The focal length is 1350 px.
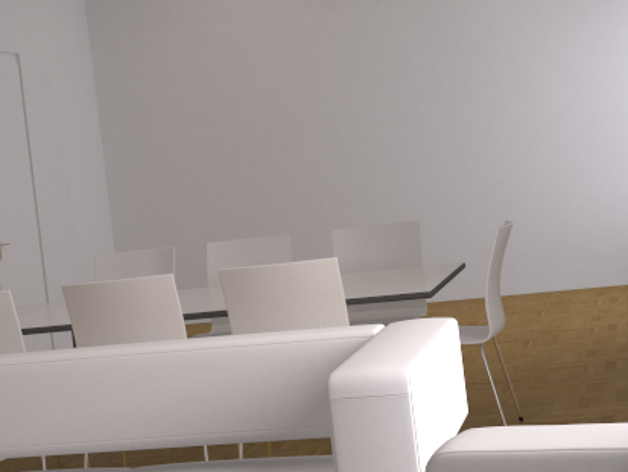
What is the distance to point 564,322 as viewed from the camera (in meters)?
9.40

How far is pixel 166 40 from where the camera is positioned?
39.0 ft

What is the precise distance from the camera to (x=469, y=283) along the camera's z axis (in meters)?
11.5

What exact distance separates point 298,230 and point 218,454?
5.57m

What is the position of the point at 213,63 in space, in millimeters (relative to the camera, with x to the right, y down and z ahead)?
(-886, -1523, 11814)

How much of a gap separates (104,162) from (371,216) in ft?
8.19

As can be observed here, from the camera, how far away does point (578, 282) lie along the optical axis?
1127 centimetres

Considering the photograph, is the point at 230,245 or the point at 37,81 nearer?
the point at 230,245

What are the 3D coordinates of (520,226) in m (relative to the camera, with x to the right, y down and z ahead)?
(1.72, -0.09, 11.34)

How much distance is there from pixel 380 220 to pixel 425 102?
42.1 inches

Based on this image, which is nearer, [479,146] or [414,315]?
[414,315]

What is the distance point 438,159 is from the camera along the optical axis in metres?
11.4

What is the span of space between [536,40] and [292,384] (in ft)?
26.9

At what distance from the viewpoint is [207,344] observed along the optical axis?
3.54 metres

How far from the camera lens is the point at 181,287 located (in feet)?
39.5

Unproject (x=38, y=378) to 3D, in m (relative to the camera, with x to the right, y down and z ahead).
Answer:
(-0.74, 0.38, 3.63)

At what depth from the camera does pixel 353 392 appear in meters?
2.78

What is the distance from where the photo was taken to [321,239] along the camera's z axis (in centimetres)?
1173

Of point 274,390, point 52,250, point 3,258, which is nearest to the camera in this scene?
point 274,390

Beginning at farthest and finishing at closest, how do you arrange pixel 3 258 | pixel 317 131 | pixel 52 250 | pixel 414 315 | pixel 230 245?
pixel 317 131 > pixel 52 250 > pixel 3 258 > pixel 230 245 > pixel 414 315

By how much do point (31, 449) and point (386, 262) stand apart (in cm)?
370

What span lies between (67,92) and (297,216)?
2.26 metres
